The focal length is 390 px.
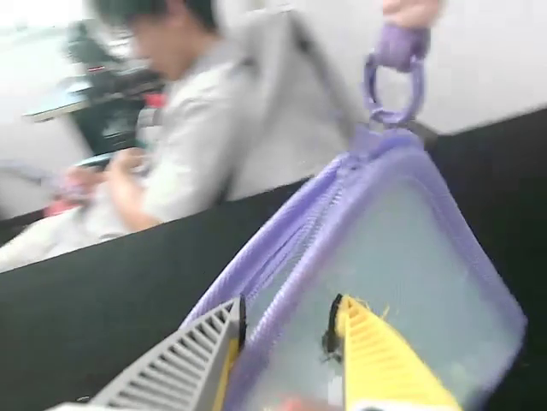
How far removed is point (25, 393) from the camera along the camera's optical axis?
1.236ft

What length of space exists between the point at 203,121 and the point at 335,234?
551 millimetres

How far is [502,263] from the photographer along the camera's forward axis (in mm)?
361

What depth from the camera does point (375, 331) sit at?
0.113 meters

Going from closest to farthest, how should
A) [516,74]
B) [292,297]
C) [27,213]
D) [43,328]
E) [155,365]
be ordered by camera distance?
[155,365] < [292,297] < [43,328] < [516,74] < [27,213]

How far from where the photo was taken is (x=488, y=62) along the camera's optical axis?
102.3 cm

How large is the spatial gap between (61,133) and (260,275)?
8.477ft

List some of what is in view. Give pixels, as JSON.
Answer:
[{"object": "pouch", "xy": [401, 258]}]

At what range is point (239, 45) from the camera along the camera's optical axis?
0.714 metres

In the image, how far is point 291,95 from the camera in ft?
2.300

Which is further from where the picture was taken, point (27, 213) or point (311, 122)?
point (27, 213)

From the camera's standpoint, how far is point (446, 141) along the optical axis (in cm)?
52.7

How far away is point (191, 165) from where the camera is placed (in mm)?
679

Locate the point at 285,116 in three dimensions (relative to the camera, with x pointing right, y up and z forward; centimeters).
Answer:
(3.9, 15.3, 69.3)

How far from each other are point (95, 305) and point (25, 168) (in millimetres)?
2425

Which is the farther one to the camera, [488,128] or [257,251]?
[488,128]

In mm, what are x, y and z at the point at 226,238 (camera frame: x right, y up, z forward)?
(-48, -45, 485)

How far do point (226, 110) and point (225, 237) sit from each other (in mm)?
265
